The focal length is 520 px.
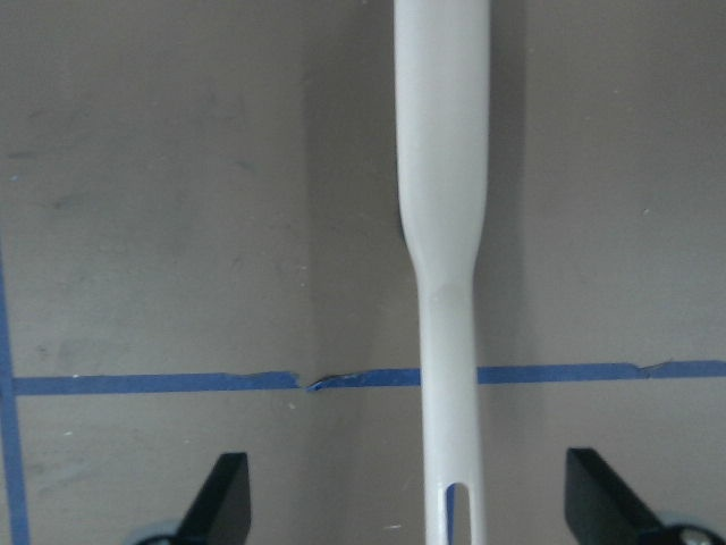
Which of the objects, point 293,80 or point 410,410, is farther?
point 410,410

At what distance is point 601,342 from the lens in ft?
0.967

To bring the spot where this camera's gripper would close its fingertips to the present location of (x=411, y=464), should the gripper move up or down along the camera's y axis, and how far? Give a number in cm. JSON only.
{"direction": "down", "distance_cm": 5.2}

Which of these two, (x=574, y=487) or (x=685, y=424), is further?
(x=685, y=424)

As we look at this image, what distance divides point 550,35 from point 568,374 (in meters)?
0.182

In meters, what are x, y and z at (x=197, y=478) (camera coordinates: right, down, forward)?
(-0.096, 0.117, 0.293)

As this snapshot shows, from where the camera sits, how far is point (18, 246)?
0.881 feet

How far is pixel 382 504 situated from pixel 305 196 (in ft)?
0.591

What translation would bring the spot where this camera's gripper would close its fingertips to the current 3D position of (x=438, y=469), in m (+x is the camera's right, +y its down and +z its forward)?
(0.017, 0.022, 0.056)

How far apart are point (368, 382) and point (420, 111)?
0.148 metres

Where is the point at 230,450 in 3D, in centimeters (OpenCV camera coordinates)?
(-7.7, 10.1, 29.2)

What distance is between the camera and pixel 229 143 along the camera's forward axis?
26.7 cm

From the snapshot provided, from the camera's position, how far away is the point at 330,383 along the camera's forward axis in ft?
0.948

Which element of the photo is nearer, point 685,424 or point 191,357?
point 191,357

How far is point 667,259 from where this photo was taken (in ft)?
0.947

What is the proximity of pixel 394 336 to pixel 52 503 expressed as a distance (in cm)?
21.2

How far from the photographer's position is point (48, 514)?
0.291 meters

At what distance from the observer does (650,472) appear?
30.9cm

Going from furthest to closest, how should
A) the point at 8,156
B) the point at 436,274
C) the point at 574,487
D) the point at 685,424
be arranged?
the point at 685,424, the point at 8,156, the point at 436,274, the point at 574,487

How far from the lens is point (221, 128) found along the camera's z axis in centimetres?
26.5

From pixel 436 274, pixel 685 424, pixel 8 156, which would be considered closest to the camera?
pixel 436 274

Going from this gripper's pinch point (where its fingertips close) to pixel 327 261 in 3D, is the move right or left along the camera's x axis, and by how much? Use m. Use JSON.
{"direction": "left", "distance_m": 0.033}

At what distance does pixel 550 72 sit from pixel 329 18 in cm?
11.6

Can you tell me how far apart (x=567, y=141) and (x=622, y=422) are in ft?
0.538

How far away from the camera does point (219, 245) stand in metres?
0.274

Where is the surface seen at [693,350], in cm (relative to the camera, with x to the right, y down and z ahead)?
(18.5, 4.6, 29.8)

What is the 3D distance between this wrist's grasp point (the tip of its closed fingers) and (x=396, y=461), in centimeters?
14.7
